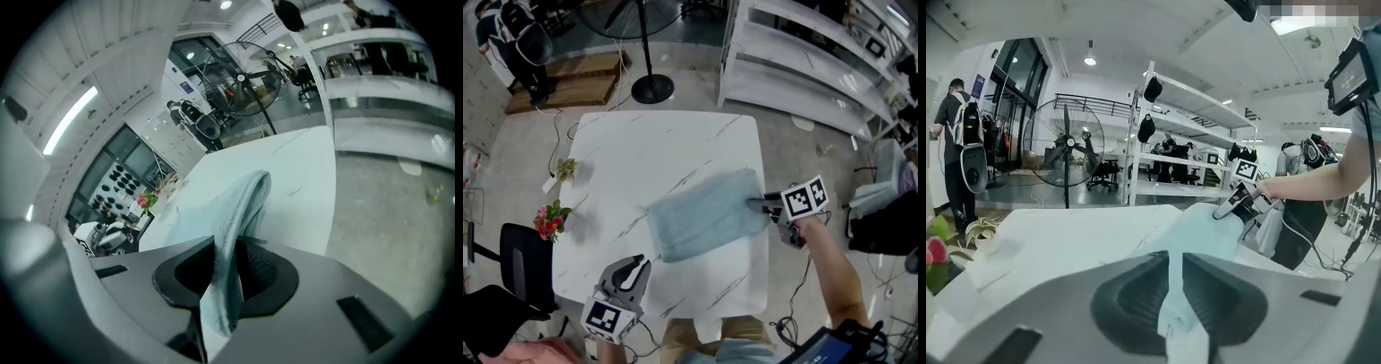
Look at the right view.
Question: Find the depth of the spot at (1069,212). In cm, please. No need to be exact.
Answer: around 48cm

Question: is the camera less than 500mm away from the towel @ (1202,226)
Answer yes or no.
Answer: yes

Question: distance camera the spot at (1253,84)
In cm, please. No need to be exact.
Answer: around 201cm

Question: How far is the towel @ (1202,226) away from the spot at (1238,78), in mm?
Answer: around 3152mm

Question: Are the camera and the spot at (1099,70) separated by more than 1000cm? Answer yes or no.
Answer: no

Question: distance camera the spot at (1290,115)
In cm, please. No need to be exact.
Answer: around 230cm

